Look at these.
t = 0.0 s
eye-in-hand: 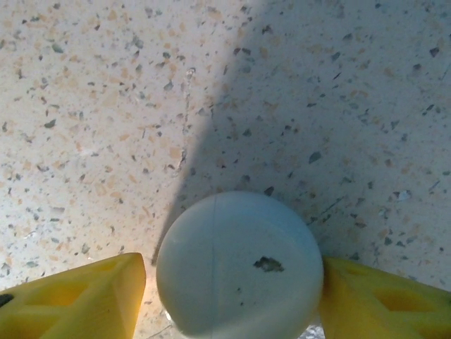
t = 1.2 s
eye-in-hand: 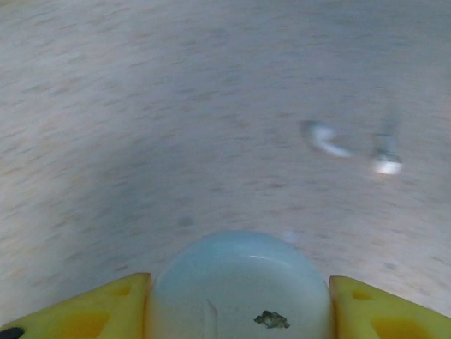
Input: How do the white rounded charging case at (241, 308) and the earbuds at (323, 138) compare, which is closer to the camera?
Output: the white rounded charging case
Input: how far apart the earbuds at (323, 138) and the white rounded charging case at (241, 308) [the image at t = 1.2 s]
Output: 177 mm
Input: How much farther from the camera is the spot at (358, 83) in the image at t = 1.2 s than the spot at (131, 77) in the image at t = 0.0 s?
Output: 171 mm
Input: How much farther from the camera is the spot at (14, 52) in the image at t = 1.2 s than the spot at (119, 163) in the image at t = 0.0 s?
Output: 103 mm
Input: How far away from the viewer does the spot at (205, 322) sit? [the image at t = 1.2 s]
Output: 75 mm
